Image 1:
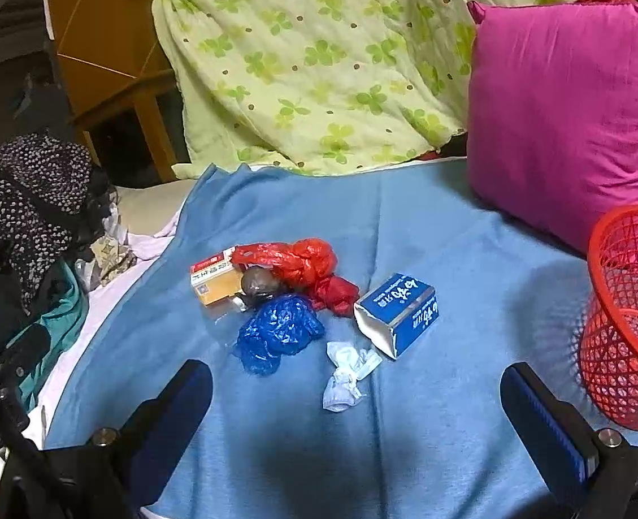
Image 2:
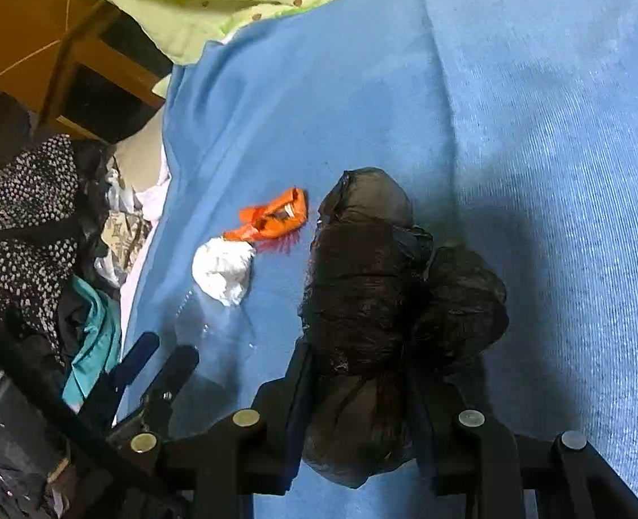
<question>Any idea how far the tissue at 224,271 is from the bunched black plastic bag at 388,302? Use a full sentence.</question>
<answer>The distance of the tissue at 224,271 from the bunched black plastic bag at 388,302 is about 21 centimeters.</answer>
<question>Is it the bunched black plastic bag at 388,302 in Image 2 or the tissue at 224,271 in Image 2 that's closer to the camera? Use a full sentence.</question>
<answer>Between the bunched black plastic bag at 388,302 in Image 2 and the tissue at 224,271 in Image 2, the one closer to the camera is the bunched black plastic bag.</answer>
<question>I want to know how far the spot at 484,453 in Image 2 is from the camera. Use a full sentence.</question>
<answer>As far as I can tell, the spot at 484,453 in Image 2 is 6 centimeters from the camera.</answer>
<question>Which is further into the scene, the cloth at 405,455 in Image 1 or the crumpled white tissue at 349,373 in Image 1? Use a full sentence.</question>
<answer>Depth comparison of the cloth at 405,455 in Image 1 and the crumpled white tissue at 349,373 in Image 1: the farther is the crumpled white tissue.</answer>
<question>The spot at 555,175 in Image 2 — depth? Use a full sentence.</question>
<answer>The range from the camera to the spot at 555,175 in Image 2 is 13 centimeters.</answer>
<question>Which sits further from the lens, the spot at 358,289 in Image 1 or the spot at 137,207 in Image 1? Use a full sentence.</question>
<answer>From the camera's viewpoint, the farther of the spot at 137,207 in Image 1 and the spot at 358,289 in Image 1 is the spot at 137,207 in Image 1.</answer>
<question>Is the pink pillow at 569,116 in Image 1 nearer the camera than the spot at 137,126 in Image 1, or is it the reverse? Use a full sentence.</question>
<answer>Comparing how far the pink pillow at 569,116 in Image 1 and the spot at 137,126 in Image 1 are from the camera, the nearer is the pink pillow at 569,116 in Image 1.</answer>
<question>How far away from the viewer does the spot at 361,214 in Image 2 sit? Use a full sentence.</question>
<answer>The spot at 361,214 in Image 2 appears at a camera distance of 12 centimeters.</answer>
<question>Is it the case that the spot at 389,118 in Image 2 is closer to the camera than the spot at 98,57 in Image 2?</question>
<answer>Yes</answer>
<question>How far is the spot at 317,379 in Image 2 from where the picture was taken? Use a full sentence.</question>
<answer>Along the camera's viewing axis, the spot at 317,379 in Image 2 is 11 centimeters out.</answer>
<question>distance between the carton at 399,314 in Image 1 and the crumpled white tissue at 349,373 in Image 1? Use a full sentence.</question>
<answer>The crumpled white tissue at 349,373 in Image 1 lies at a distance from the carton at 399,314 in Image 1 of about 8 centimeters.</answer>
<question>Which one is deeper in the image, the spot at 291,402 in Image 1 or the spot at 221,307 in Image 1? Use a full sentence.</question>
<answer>Of the spot at 221,307 in Image 1 and the spot at 291,402 in Image 1, the more distant from the viewpoint is the spot at 221,307 in Image 1.</answer>
